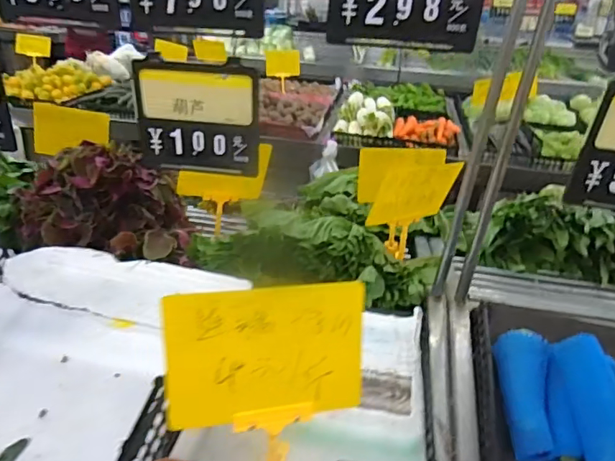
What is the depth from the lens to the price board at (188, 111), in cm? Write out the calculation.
Opposite edges: (137, 117), (258, 117)
Physical size across the line of sight ≈ 21.3 cm
Size in the image = 258 - 137 = 121 px
Focal length ≈ 500 px
Distance from the camera = focal length · physical size / size in the image = 500 · 21.3 / 121 = 88.0 cm
